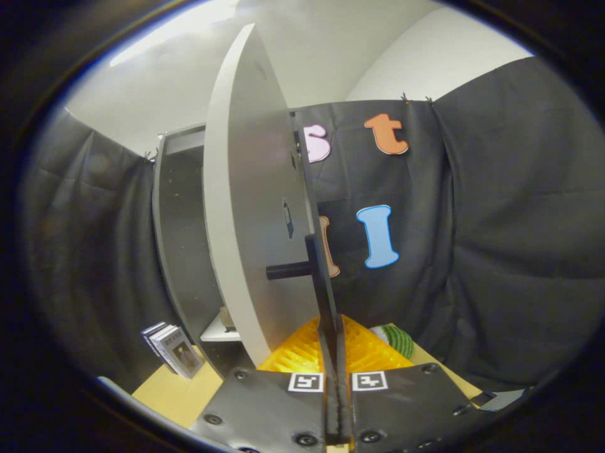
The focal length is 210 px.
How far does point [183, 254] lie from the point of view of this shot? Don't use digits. Forty-six centimetres
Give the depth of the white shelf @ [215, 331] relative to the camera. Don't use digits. Forty-two centimetres
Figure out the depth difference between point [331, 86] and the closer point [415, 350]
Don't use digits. One hundred one centimetres
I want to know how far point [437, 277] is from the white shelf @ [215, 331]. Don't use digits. Ninety centimetres
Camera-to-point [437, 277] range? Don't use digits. Seventy-six centimetres
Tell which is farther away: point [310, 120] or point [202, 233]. Point [310, 120]
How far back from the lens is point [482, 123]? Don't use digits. Forty-seven centimetres
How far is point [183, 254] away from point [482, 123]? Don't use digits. One hundred thirteen centimetres
